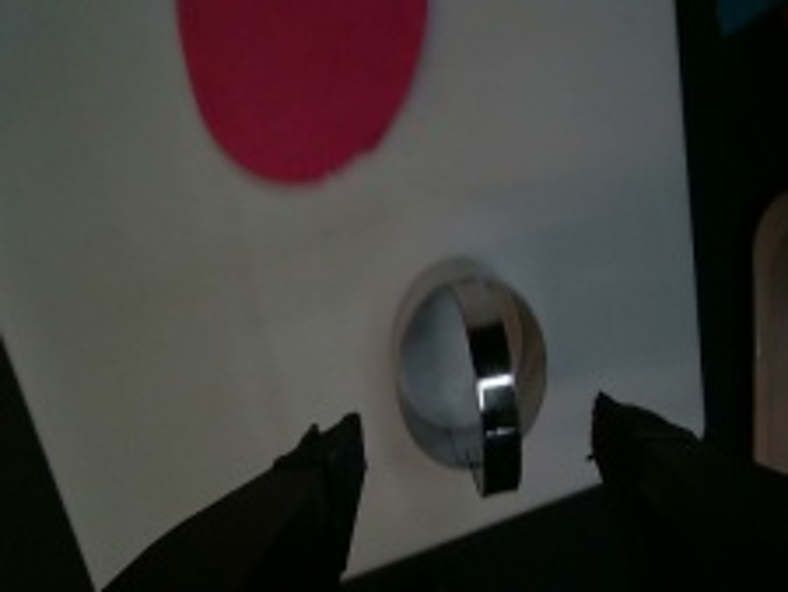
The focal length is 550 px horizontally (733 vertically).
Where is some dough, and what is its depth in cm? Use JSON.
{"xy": [302, 47], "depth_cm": 20.1}
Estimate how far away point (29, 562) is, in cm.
22.2
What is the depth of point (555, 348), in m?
0.25
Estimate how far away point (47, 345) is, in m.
0.21
